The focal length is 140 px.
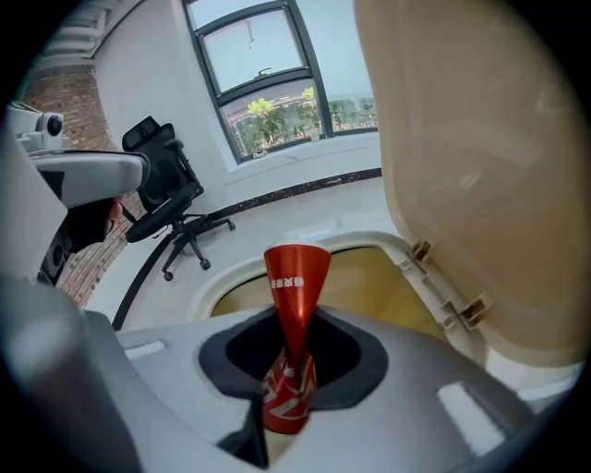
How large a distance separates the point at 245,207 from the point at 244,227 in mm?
319

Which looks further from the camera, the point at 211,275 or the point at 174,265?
the point at 174,265

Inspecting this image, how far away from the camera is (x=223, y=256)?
2.826ft

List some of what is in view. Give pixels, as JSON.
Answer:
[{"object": "can", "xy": [294, 315]}, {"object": "lid", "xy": [472, 156]}]

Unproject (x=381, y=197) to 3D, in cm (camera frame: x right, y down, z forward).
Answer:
(63.2, -29.8, 91.2)

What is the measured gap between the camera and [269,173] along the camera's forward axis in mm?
1099

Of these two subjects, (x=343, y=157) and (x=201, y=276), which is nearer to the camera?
(x=201, y=276)

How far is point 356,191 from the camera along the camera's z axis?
1.044 meters

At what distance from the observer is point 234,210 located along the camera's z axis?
1293mm

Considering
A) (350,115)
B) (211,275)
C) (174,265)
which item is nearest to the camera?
(211,275)

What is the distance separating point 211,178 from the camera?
108.0 cm

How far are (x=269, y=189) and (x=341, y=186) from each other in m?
0.644

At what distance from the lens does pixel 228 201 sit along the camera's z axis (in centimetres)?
123.3

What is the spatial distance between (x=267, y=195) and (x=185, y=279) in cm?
94.2

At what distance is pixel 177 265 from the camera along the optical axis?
2.960 ft

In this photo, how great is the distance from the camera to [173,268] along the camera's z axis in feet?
2.904

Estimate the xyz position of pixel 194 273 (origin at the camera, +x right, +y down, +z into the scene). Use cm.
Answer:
(-67.3, 24.1, 79.0)

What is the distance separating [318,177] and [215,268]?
105.4cm
